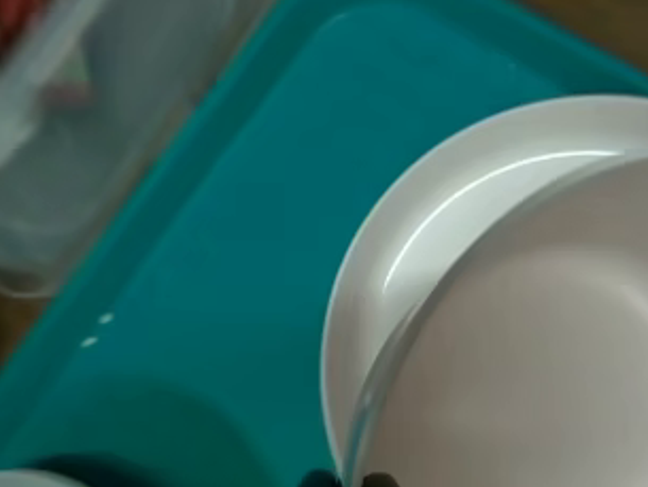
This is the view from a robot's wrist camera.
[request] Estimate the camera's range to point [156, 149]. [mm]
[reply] 296
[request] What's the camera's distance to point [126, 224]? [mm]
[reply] 279
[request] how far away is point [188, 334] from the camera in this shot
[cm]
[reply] 27.7
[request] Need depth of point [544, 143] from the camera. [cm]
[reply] 24.7
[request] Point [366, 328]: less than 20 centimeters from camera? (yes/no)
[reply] No.
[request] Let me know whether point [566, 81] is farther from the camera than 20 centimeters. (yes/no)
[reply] Yes.
